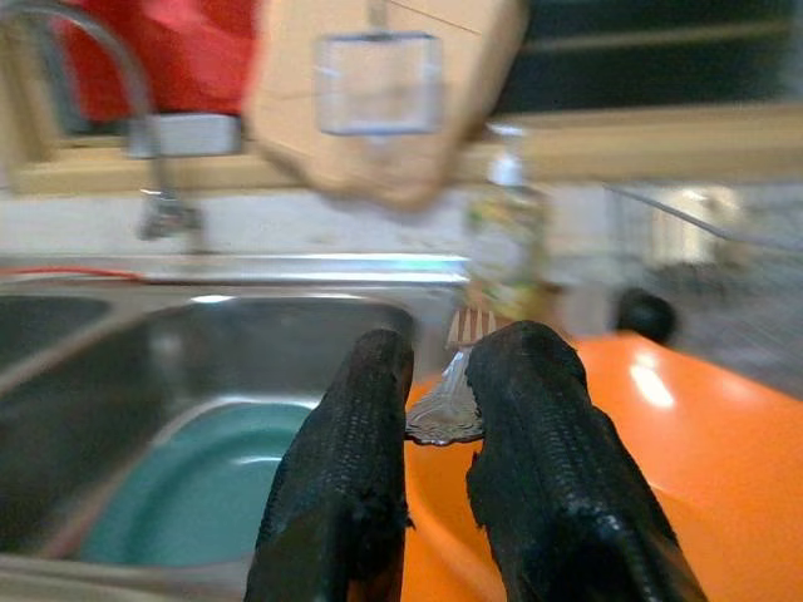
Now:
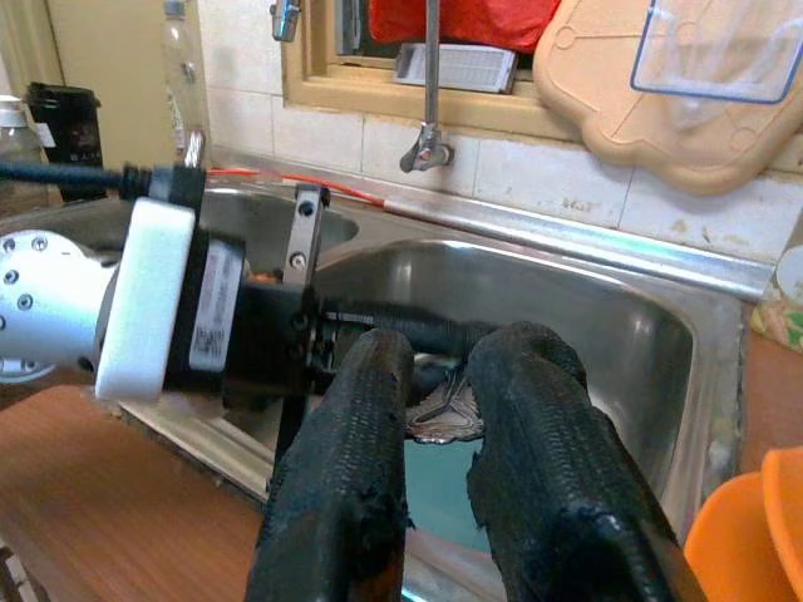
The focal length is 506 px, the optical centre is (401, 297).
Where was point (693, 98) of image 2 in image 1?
[376, 136]
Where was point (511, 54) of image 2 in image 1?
[230, 118]
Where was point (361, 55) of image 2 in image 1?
[85, 136]
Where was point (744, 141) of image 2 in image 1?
[424, 162]
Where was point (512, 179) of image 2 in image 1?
[259, 229]
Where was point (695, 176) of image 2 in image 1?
[400, 196]
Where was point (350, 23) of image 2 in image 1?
[66, 106]
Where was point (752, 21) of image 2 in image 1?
[396, 74]
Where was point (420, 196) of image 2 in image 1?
[177, 261]
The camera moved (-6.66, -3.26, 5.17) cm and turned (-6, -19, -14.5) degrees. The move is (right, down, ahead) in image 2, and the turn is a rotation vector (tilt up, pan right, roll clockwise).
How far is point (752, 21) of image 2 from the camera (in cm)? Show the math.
In image 1: (396, 74)
Lens distortion: small
Without the rotation = (396, 74) rotated by (6, 19, 14.5) degrees = (646, 17)
Disparity in x = 646 - 752 = -106 px
Pixels from centre = 646 - 401 = 245 px
Depth = (focal length · move right - pixels from centre · move ahead) / disparity = (506 · (-6.66) - 245 · 5.17) / (-106) = (-3369.96 - 1266.65) / (-106) = -4636.61 / (-106) = 43.7 cm
